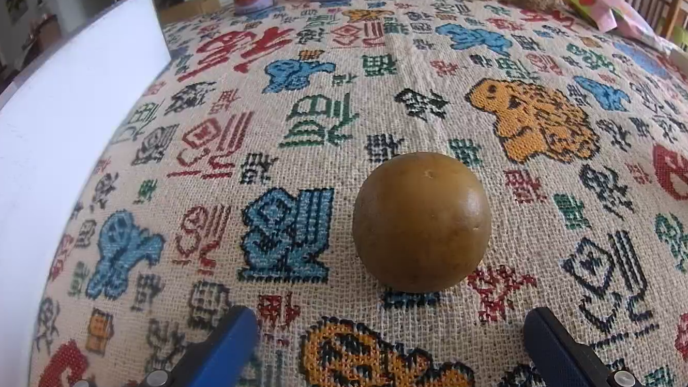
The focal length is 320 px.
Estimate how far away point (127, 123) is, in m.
0.202
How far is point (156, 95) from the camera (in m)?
0.223
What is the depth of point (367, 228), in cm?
9.9
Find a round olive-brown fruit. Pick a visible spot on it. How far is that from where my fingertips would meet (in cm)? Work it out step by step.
Where the fingertips would meet: pixel (387, 302), depth ≈ 13.1 cm
Round olive-brown fruit: pixel (422, 210), depth ≈ 9.2 cm
Forward = object depth − fingertip depth = 9.2 − 13.1 = -3.9 cm
Right of the fingertips ≈ 1.0 cm
Down from the fingertips ≈ -3.7 cm
Total distance = √(forward² + right² + down²) = √((-3.9)² + 1.0² + (-3.7)²) = 5.5 cm
